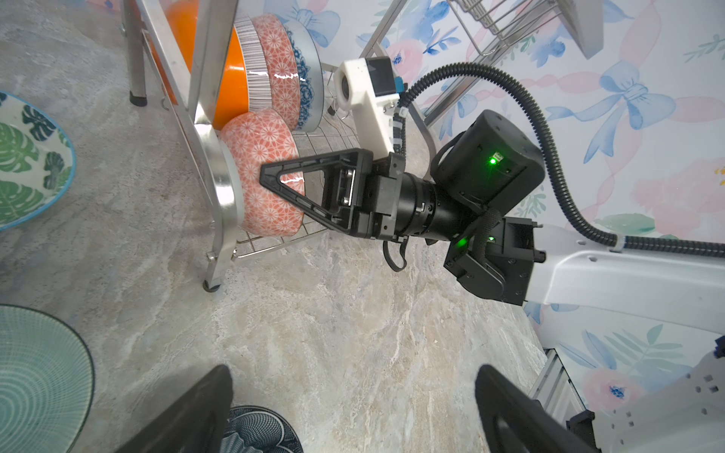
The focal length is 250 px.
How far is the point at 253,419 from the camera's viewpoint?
0.209 m

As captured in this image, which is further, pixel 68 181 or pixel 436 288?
pixel 436 288

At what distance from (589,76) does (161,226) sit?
0.850 metres

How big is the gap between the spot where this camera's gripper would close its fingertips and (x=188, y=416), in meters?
0.052

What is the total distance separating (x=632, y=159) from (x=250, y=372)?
78.8cm

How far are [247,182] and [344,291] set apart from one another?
21.5 cm

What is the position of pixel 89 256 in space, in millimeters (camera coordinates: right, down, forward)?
(-239, 20, 226)

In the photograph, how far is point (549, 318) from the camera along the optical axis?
0.674 meters

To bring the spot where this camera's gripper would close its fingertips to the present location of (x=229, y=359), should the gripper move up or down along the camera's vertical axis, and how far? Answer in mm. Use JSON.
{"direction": "down", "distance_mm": 69}

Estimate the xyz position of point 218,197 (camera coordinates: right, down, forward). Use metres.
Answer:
(-0.092, -0.021, 0.168)

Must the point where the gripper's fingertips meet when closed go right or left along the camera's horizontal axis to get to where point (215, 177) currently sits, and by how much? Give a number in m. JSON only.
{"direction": "left", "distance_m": 0.092}

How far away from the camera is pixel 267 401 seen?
260 mm

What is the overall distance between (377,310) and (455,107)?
691 mm

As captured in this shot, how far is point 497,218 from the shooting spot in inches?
8.94

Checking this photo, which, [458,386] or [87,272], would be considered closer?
[87,272]

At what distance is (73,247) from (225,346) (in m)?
0.154

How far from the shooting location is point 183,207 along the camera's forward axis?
0.940 feet

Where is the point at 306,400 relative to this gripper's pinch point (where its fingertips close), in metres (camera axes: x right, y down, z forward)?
(-0.055, 0.124, 0.187)

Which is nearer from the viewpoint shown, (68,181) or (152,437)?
(152,437)

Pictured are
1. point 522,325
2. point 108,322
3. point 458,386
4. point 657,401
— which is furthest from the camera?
point 522,325

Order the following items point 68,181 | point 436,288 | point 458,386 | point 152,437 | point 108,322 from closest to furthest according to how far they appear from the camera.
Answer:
point 152,437 < point 68,181 < point 108,322 < point 458,386 < point 436,288

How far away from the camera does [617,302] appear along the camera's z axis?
21.7cm

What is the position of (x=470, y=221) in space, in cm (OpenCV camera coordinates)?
(11.2, -1.0, 24.9)

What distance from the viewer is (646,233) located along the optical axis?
0.526m

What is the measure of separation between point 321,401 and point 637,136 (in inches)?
29.79

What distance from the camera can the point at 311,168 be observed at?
0.205m

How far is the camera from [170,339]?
0.236 meters
